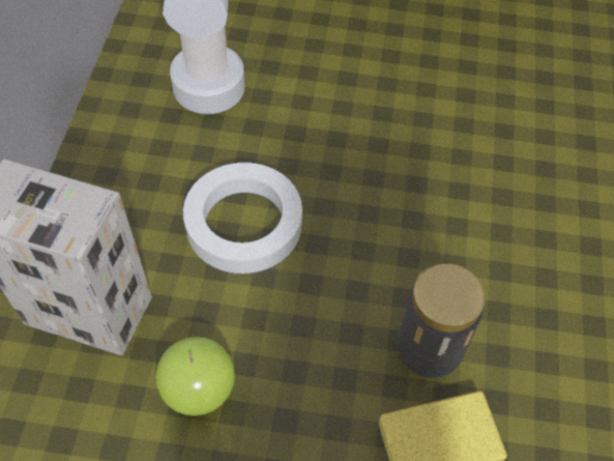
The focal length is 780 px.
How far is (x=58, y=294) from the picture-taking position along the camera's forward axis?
0.621 meters

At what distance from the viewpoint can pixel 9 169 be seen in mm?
594

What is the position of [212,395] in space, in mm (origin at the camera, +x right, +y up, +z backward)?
(-75, -132, -627)

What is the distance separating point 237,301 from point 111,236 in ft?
0.540

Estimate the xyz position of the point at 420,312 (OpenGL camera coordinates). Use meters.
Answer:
(0.089, -0.064, -0.606)

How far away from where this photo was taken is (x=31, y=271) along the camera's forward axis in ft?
1.969

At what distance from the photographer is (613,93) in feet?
2.876

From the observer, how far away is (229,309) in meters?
0.718

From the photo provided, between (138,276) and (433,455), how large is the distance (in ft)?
0.946

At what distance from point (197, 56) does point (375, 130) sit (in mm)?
201

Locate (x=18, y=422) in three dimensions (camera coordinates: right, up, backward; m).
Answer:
(-0.240, -0.159, -0.658)

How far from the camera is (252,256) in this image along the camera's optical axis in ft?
2.367

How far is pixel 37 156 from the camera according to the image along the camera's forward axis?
1846 millimetres

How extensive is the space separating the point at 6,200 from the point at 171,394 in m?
0.194

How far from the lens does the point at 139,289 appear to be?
0.685 metres

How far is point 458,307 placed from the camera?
60.4 cm
